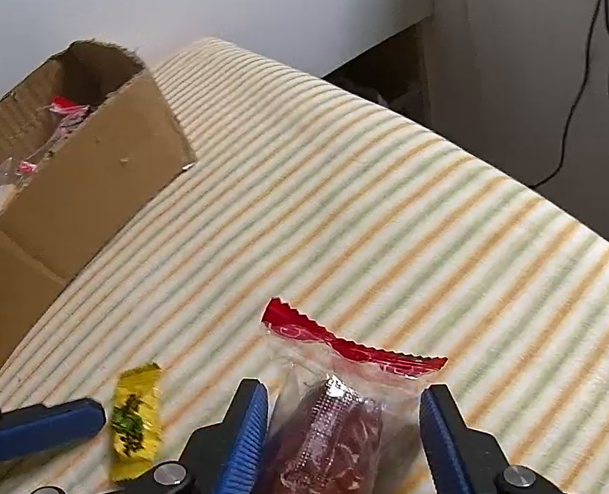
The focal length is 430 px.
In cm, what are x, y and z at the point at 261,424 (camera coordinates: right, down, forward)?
(-1.2, 4.7, 10.7)

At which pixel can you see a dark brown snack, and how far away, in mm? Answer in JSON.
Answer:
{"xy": [330, 451], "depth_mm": 96}

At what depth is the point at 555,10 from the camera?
0.349 metres

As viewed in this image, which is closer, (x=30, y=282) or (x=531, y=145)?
(x=30, y=282)

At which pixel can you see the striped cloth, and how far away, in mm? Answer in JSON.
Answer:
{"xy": [546, 277], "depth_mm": 137}

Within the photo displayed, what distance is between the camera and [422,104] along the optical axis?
645 millimetres

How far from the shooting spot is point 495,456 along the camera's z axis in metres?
0.078

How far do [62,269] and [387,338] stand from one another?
0.162m

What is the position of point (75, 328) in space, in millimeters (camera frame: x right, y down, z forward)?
(-112, 37, 185)

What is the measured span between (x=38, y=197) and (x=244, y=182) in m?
0.099

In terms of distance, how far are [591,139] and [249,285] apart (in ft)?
1.486

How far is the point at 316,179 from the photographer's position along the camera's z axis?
19.3cm

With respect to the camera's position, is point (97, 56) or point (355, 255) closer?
point (355, 255)

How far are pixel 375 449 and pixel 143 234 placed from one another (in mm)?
155

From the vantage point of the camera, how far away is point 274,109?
23.3cm

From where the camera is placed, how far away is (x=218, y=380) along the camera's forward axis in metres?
0.150

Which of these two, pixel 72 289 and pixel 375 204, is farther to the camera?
pixel 72 289

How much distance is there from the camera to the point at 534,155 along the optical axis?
508 mm

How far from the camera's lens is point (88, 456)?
0.479 feet
